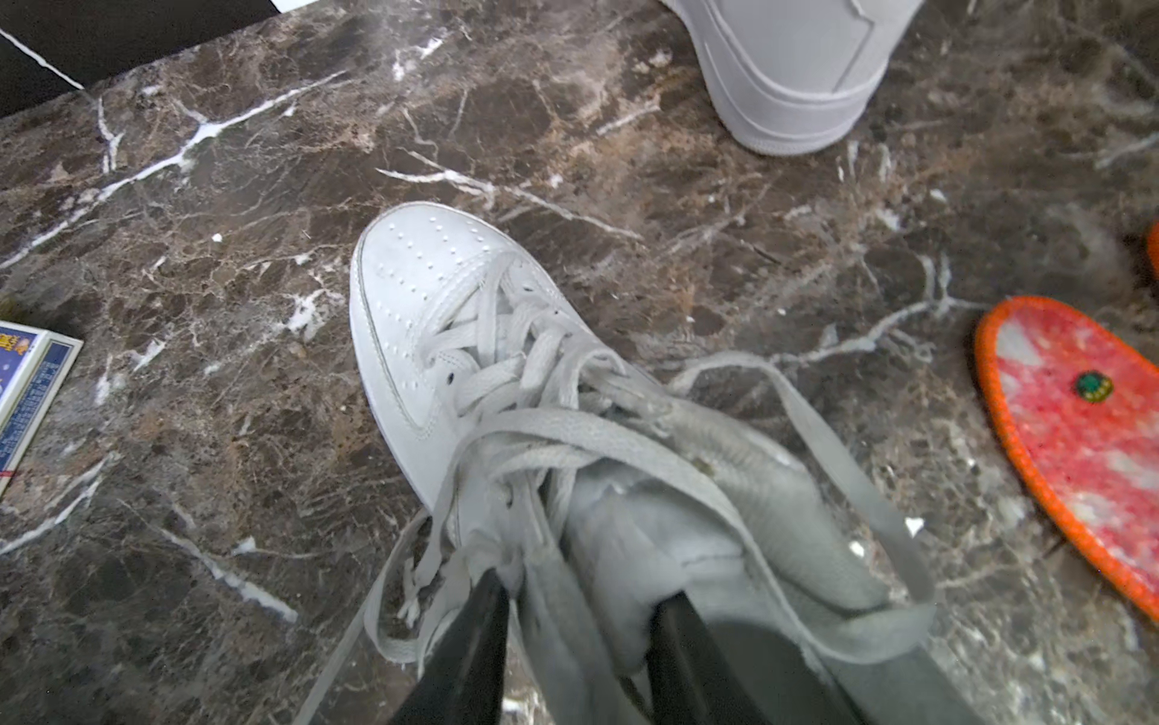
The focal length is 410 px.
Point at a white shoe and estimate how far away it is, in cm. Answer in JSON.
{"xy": [549, 451], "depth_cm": 9.2}
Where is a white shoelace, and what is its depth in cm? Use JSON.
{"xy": [537, 394], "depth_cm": 11.5}
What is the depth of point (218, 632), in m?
0.184
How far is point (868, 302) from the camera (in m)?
0.205
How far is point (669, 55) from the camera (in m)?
0.265
